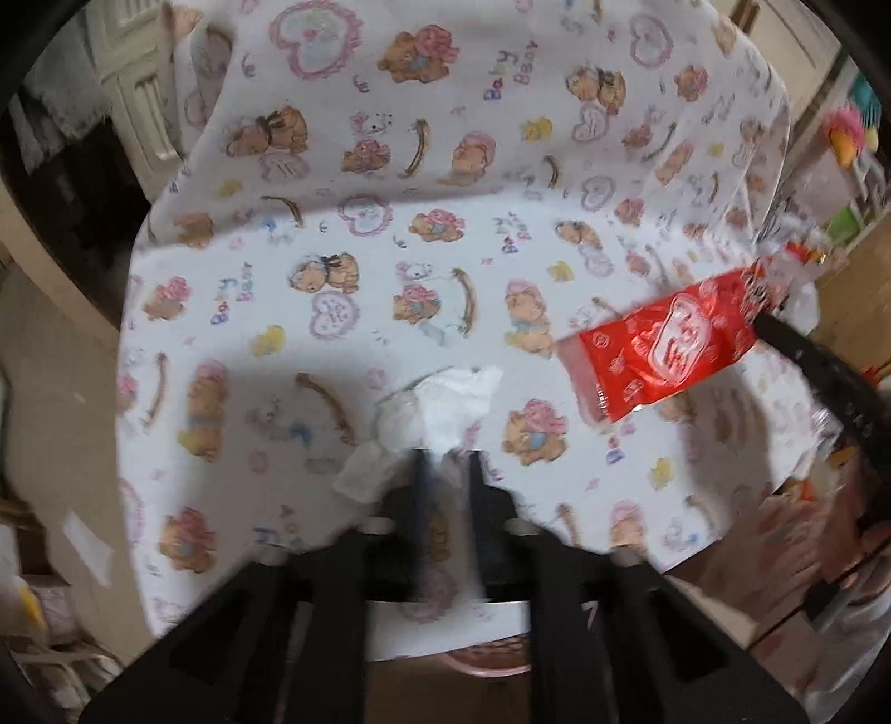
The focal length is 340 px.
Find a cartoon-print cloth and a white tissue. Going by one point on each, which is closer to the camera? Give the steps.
Cartoon-print cloth: pixel (406, 189), depth ≈ 17.8 cm
White tissue: pixel (431, 416), depth ≈ 13.9 cm
Compare the depths: 13.9 < 17.8
Closer to the camera: white tissue
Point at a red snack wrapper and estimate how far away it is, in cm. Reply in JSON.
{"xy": [641, 358], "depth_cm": 15.3}
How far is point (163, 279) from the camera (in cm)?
15.0
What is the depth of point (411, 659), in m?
0.105
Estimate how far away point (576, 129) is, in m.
0.147
